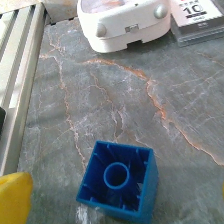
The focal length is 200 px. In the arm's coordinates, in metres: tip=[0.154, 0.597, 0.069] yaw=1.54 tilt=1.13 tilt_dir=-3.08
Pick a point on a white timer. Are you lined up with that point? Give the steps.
White timer: pixel (125, 13)
Going straight down, the gripper lands at: (131, 187)
Gap right in the image ≈ 0.000 m
Gap up in the image ≈ 0.140 m
Image right, in the arm's axes = (cos(yaw), sin(yaw)) = (cos(1.54), sin(1.54)) = (0.031, 1.000)
Image up, in the arm's axes = (-sin(yaw), cos(yaw)) = (-1.000, 0.031)
Move = gap right * image right + gap up * image up = 0.000 * (0.031, 1.000) + 0.140 * (-1.000, 0.031) = (-0.140, 0.004) m
New position = tip + move = (0.154, 0.597) + (-0.140, 0.004) = (0.014, 0.601) m
Distance to move = sqrt((-0.140)^2 + 0.004^2) = 0.140 m
Lined up (within 0.02 m)? 0.140 >= 0.02, so no
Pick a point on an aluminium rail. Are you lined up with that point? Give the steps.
Aluminium rail: pixel (16, 86)
Going straight down, the gripper lands at: (131, 187)
Gap right in the image ≈ -0.131 m
Gap up in the image ≈ 0.123 m
Image right, in the arm's axes = (cos(yaw), sin(yaw)) = (cos(1.54), sin(1.54)) = (0.031, 1.000)
Image up, in the arm's axes = (-sin(yaw), cos(yaw)) = (-1.000, 0.031)
Move = gap right * image right + gap up * image up = -0.131 * (0.031, 1.000) + 0.123 * (-1.000, 0.031) = (-0.127, -0.127) m
New position = tip + move = (0.154, 0.597) + (-0.127, -0.127) = (0.027, 0.470) m
Distance to move = sqrt((-0.127)^2 + (-0.127)^2) = 0.180 m
Lined up (within 0.02 m)? 0.180 >= 0.02, so no
